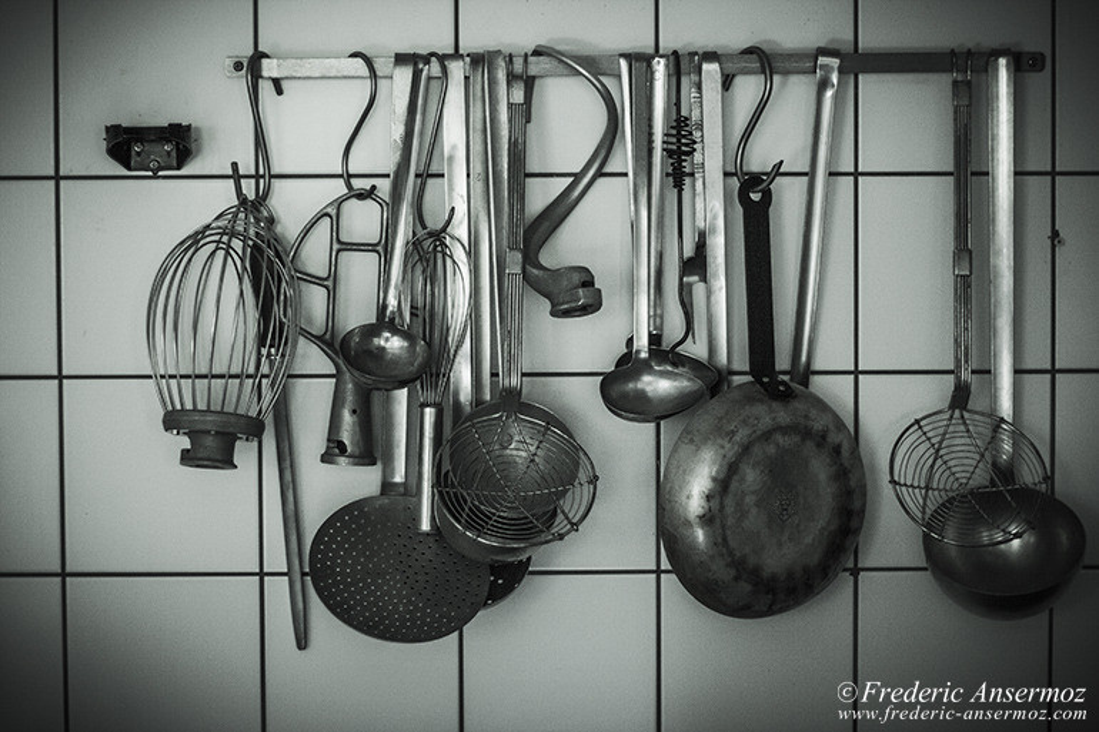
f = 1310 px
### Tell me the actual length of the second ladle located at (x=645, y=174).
approx. 315 mm

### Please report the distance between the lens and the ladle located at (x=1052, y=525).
approx. 1138 mm

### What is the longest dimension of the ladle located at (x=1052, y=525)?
approx. 488 mm

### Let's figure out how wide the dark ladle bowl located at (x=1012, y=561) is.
approx. 133 mm

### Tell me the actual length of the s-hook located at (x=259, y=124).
approx. 130 mm

